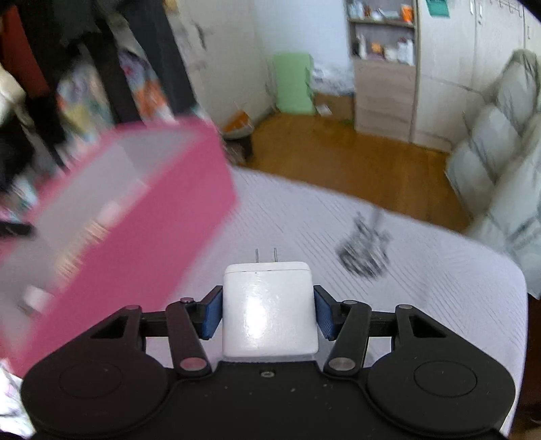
(1) Looking at the white block located at (x=269, y=306), how wide is it?
Solution: 0.045 metres
(2) Which is closest to the camera between the box located at (x=333, y=107) and the white block located at (x=269, y=306)?
Solution: The white block
